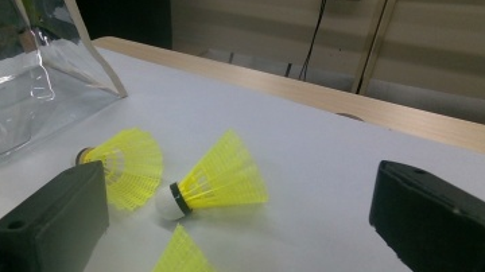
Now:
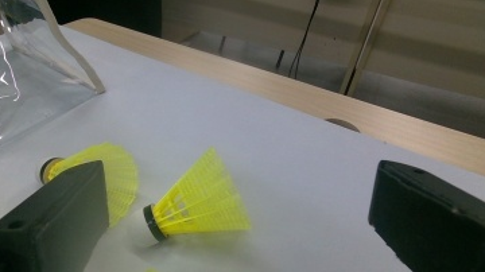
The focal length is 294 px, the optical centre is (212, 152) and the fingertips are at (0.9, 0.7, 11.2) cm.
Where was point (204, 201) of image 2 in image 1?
[224, 174]
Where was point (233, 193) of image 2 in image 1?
[250, 163]
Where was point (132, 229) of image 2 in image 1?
[161, 202]
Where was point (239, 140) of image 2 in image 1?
[253, 132]
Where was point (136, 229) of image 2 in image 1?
[165, 202]
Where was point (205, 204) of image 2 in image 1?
[225, 176]
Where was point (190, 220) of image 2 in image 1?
[212, 192]
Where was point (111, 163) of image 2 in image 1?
[137, 150]
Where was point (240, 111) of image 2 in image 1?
[253, 107]
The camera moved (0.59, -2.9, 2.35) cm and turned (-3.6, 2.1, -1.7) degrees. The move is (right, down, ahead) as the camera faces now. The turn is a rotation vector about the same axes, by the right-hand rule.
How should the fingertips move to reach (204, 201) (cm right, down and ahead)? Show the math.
In image 1: (224, 174)
Lens distortion: small
Without the rotation = (224, 174) rotated by (3.6, -2.1, 1.7) degrees = (213, 156)
Disparity in y = 156 - 201 = -45 px
Pixels from centre = 156 - 152 = 4 px
Depth = (focal length * move down - pixels from centre * move ahead) / disparity = (294 * (-2.9) - 4 * 2.35) / (-45) = (-852.6 - 9.4) / (-45) = -862 / (-45) = 19.2 cm
Right of the camera = (x - centre x) * depth / focal length = (204 - 212) * 19.2 / 294 = -0.5 cm
Down from the camera = (y - centre y) * depth / focal length = (201 - 152) * 19.2 / 294 = 3.2 cm
From the fingertips = (right, down, depth) - fingertips = (-0.5, 3.2, 19.2) - (0.9, 0.7, 11.2) = (-1.4, 2.5, 8.0) cm
Between the fingers? no
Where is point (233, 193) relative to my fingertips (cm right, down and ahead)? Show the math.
In image 1: (250, 163)
Lens distortion: small
Without the rotation = (250, 163) rotated by (3.6, -2.1, 1.7) degrees = (239, 145)
Disparity in y = 145 - 193 = -48 px
Pixels from centre = 145 - 152 = -7 px
Depth = (focal length * move down - pixels from centre * move ahead) / disparity = (294 * (-2.9) - (-7) * 2.35) / (-48) = (-852.6 - (-16.45)) / (-48) = -836.15 / (-48) = 17.4 cm
Right of the camera = (x - centre x) * depth / focal length = (233 - 212) * 17.4 / 294 = 1.2 cm
Down from the camera = (y - centre y) * depth / focal length = (193 - 152) * 17.4 / 294 = 2.4 cm
From the fingertips = (right, down, depth) - fingertips = (1.2, 2.4, 17.4) - (0.9, 0.7, 11.2) = (0.3, 1.7, 6.2) cm
Between the fingers? no
